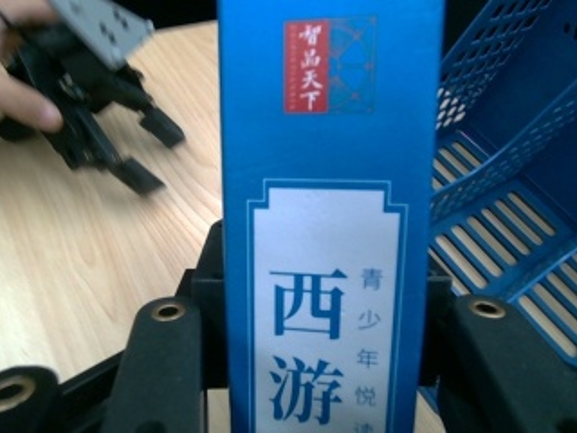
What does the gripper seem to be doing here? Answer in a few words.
Gripping a boxed or bound book
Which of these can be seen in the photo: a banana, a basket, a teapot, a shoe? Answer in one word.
Basket
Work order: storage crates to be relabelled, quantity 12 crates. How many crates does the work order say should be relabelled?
12 crates
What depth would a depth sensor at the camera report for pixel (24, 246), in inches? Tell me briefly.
Pixel (24, 246) appears at a camera distance of 11 in.
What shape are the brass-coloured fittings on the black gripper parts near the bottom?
They are round, like small rings.
